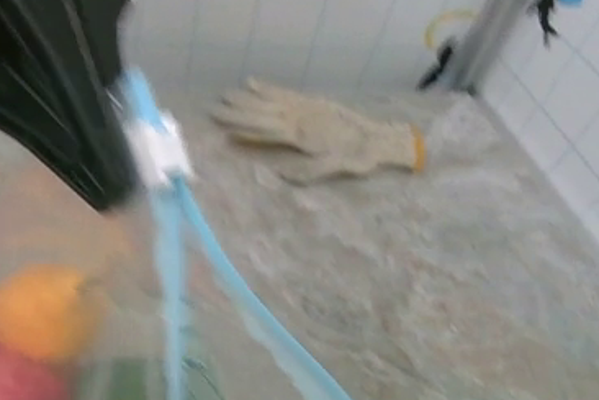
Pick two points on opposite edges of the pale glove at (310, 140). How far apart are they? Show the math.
Real size: about 23.4 cm
Opposite edges: (213, 111), (414, 171)
Size in pixels = sqrt((414 - 213)^2 + (171 - 111)^2) = 210 px
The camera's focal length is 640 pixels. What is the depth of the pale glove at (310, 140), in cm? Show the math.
Distance = focal length * real size / size in pixels = 640 * 23.4 / 210 = 71.3 cm
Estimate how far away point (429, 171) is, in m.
0.724
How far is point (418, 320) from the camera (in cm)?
57.9
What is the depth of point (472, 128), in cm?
79.8
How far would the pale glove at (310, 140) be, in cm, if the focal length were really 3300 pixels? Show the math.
Distance = focal length * real size / size in pixels = 3300 * 23.4 / 210 = 367.7 cm
